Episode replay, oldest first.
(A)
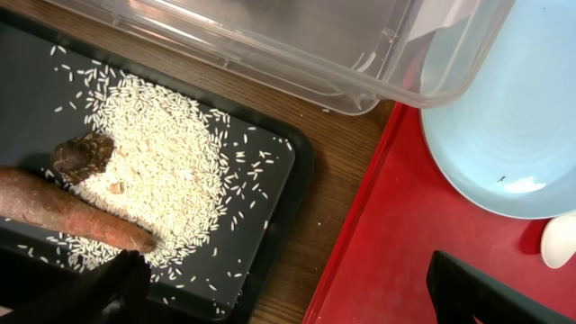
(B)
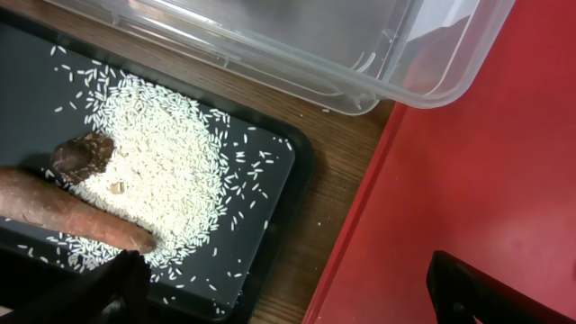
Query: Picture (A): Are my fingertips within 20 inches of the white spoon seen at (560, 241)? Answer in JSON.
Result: {"answer": true}
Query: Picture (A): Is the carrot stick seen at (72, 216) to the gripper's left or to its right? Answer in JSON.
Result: {"answer": "left"}
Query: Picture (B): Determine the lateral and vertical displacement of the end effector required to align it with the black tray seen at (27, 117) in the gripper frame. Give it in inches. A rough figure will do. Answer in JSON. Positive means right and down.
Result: {"right_in": -8, "down_in": 0}
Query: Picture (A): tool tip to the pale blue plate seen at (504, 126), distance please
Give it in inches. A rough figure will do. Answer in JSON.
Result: {"answer_in": 9}
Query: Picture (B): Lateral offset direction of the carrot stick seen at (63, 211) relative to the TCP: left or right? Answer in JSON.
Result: {"answer": "left"}
